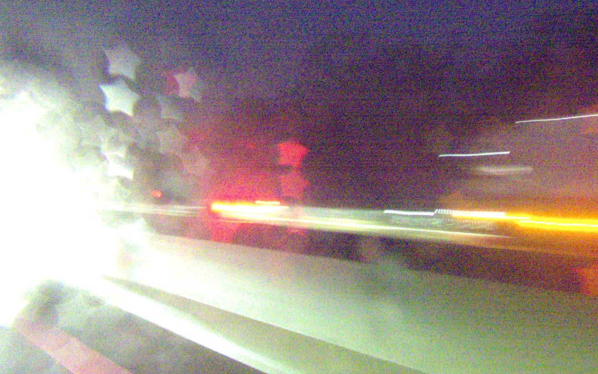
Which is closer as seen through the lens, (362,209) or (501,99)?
(362,209)

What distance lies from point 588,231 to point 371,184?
35.0 m

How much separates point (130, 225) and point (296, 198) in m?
36.0

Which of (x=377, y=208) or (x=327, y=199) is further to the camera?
(x=327, y=199)

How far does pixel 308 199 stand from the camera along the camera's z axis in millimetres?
44156

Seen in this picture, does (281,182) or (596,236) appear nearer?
(596,236)

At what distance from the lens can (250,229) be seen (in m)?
17.8

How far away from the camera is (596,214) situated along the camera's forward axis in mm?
12098

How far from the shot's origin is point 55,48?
1.34 m

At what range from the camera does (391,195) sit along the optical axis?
42485 millimetres

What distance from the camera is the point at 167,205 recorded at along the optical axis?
185 feet

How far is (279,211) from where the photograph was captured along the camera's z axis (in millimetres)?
16597

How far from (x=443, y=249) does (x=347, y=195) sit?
98.3ft

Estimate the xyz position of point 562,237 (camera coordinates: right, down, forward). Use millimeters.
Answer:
(8086, 1498, 12637)

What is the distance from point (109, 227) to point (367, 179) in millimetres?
39837

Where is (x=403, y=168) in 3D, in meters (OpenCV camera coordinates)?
(12.16, -2.04, 48.36)

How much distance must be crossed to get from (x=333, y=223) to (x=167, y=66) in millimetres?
21534

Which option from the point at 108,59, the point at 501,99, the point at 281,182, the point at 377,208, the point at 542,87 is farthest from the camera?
the point at 501,99

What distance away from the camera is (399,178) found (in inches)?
1770

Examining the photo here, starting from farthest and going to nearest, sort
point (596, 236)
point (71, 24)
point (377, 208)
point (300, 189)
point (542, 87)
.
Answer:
point (300, 189) > point (377, 208) > point (542, 87) > point (596, 236) > point (71, 24)

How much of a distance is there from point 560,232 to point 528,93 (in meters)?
22.9

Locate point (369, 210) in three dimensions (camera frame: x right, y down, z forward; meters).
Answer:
(6.34, 2.04, 37.38)

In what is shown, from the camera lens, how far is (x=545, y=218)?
13004 mm
